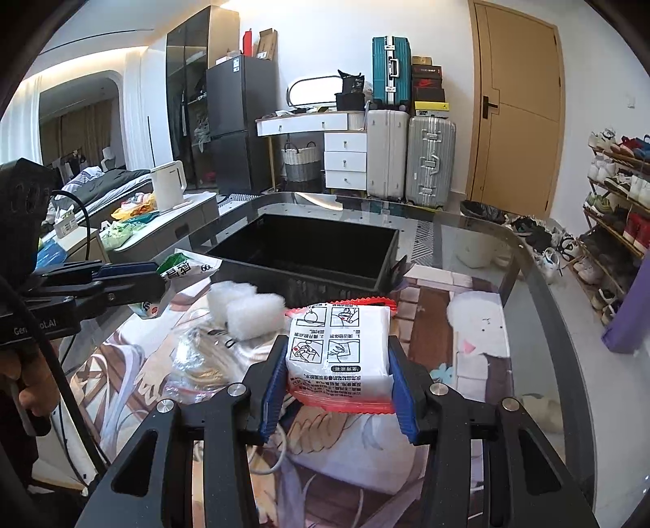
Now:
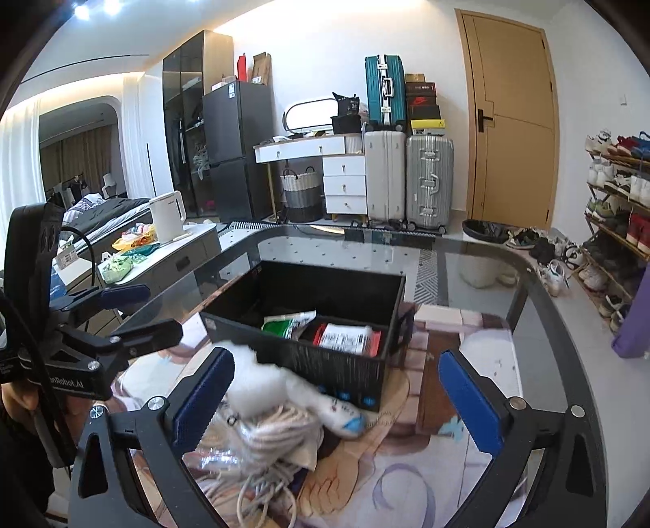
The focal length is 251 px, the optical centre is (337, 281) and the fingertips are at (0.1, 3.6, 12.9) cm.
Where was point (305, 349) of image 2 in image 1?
[303, 284]
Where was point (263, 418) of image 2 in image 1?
[260, 342]
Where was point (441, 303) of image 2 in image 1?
[433, 266]
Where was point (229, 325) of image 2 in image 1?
[234, 263]
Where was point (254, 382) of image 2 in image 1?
[254, 304]
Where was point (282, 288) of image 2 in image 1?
[282, 241]
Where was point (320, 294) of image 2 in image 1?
[318, 247]
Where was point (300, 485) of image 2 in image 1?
[292, 420]
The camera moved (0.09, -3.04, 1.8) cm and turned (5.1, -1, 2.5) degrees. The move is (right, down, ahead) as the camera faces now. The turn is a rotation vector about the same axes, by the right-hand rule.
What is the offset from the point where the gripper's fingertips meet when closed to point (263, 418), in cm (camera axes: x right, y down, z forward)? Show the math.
Match in image 1: (260, 342)
Lens distortion: too large to triangulate
Estimated depth ≈ 13.4 cm
Right of the camera ≈ -4.6 cm
Down from the camera ≈ 8.5 cm
Offset = (right, down, depth) − fingertips = (-4.6, 8.5, 13.4) − (0.1, 3.6, 12.9) = (-4.7, 4.9, 0.5) cm
Would the fingertips close on that exact spot? no
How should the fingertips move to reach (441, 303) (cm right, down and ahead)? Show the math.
Match in image 1: (433, 266)
Lens distortion: too large to triangulate
Estimated depth ≈ 33.9 cm
Right of the camera ≈ 15.0 cm
Down from the camera ≈ 3.1 cm
Offset = (right, down, depth) − fingertips = (15.0, 3.1, 33.9) − (0.1, 3.6, 12.9) = (14.9, -0.5, 21.0) cm
Would the fingertips close on that exact spot? no
